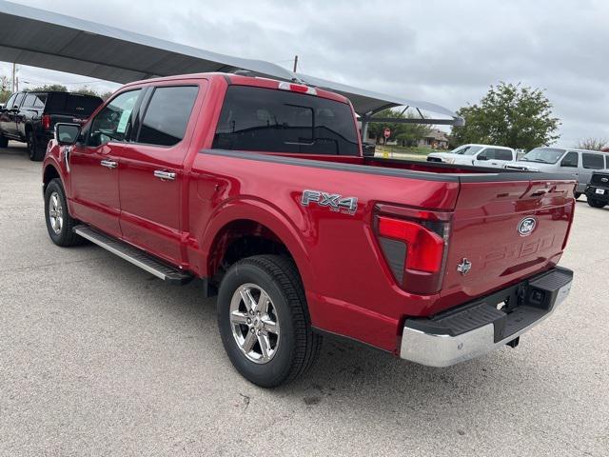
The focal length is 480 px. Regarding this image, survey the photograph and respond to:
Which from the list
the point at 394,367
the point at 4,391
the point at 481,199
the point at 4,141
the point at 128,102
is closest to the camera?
the point at 481,199

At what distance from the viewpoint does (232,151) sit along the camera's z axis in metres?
3.14

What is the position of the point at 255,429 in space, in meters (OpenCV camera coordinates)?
(-0.26, 1.06, 2.52)

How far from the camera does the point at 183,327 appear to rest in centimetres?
371

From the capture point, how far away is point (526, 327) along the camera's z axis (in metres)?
2.68

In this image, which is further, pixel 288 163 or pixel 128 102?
pixel 128 102

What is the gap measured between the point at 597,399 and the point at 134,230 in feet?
11.8

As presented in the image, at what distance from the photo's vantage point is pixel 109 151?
4184 mm

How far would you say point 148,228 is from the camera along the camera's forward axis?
12.4 feet

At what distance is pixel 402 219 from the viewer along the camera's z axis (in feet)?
7.00

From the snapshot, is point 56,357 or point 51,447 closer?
point 51,447

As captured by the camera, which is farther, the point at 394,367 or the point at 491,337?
the point at 394,367

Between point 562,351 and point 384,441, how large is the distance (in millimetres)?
2043

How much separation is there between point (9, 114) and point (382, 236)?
16.9 meters

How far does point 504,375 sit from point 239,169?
2.31 meters

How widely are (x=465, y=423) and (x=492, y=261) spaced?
3.20ft

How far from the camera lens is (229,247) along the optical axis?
3.37 m

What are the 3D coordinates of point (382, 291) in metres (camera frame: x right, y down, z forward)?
(0.36, 0.30, 2.24)

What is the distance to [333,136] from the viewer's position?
13.9 feet

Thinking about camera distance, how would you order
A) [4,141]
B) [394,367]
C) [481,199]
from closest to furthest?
[481,199]
[394,367]
[4,141]

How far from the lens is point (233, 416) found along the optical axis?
103 inches

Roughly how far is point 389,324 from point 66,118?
1335 centimetres

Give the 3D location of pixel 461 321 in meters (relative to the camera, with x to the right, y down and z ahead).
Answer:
(0.76, 0.45, 2.32)
